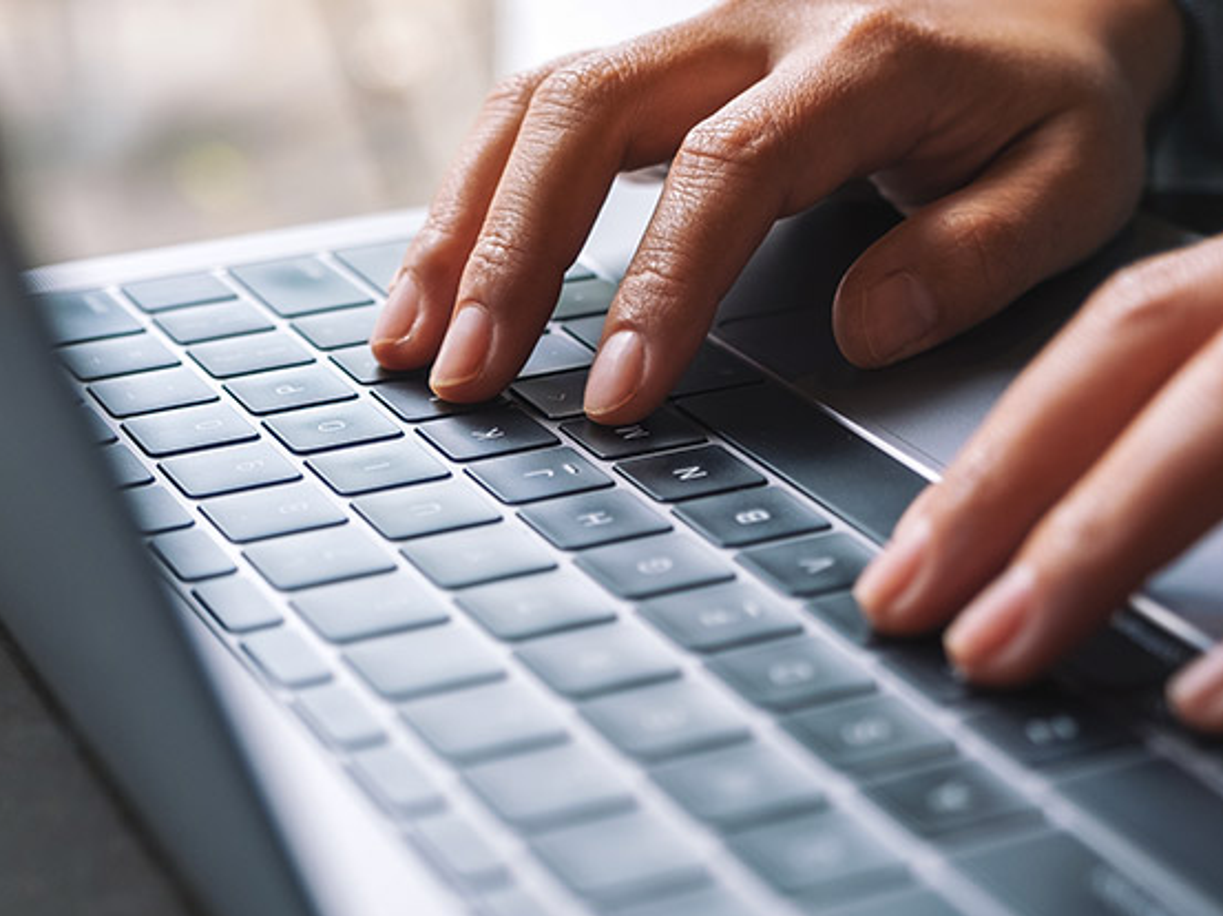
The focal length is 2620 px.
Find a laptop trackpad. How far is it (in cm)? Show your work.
Location: (921, 381)
Edge pixels: (717, 328), (1184, 242)
Apparent span = √((1184 − 717)² + (328 − 242)²) = 475 px
Actual span ≈ 8.1 cm
Depth = focal length × actual span ÷ apparent span = 2620 × 8.1 ÷ 475 = 44.7 cm
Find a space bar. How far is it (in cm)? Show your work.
Location: (812, 454)
Edge pixels: (697, 394), (905, 507)
Apparent span = √((905 − 697)² + (507 − 394)²) = 237 px
Actual span ≈ 3.7 cm
Depth = focal length × actual span ÷ apparent span = 2620 × 3.7 ÷ 237 = 40.9 cm
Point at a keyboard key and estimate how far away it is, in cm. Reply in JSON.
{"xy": [1213, 846], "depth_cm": 30.7}
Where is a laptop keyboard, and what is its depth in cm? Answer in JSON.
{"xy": [697, 689], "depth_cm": 33.8}
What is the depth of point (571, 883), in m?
0.303
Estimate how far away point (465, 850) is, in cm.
30.9
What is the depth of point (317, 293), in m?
0.472
